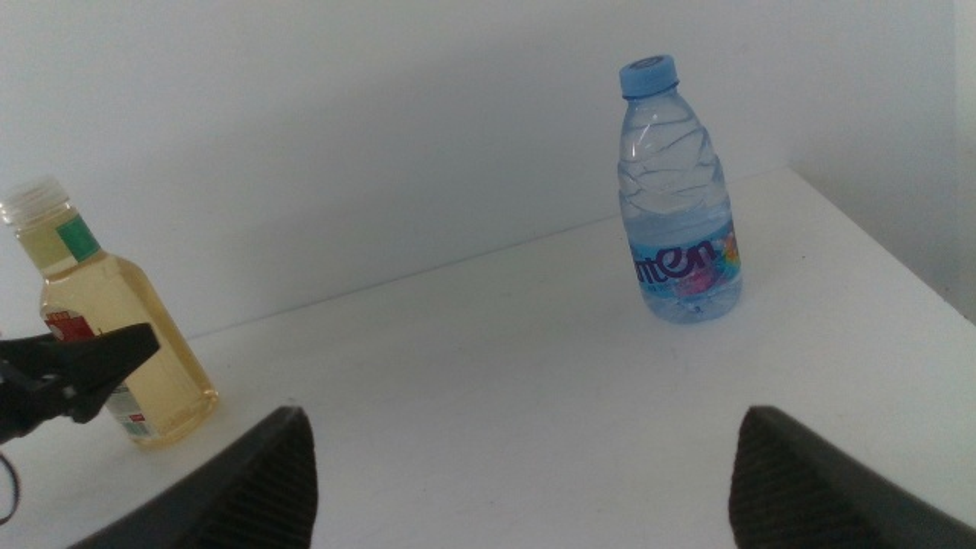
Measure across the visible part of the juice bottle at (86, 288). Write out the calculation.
True size ≈ 20.7 cm
Edges: (14, 189), (191, 430)
Size in the image = √((191 − 14)² + (430 − 189)²) = 299 px
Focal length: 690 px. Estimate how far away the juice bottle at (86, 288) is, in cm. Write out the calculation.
Distance = focal length × true size / size in the image = 690 × 20.7 / 299 = 47.8 cm
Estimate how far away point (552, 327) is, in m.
0.493
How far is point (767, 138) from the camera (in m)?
0.590
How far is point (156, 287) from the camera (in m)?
0.687
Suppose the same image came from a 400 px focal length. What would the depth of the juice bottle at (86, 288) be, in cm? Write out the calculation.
Distance = focal length × true size / size in the image = 400 × 20.7 / 299 = 27.7 cm
